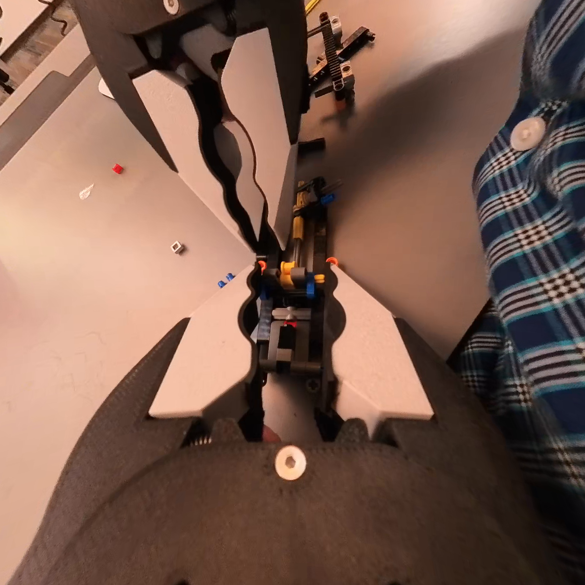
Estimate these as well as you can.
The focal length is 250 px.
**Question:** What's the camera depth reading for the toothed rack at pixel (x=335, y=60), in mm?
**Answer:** Depth: 200 millimetres.

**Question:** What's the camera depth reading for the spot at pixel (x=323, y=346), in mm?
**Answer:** Depth: 142 millimetres.

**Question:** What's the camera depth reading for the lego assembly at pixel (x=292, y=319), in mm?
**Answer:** Depth: 143 millimetres.

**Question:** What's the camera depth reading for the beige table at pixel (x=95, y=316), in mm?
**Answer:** Depth: 210 millimetres.

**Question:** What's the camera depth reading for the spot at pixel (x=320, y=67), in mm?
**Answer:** Depth: 210 millimetres.

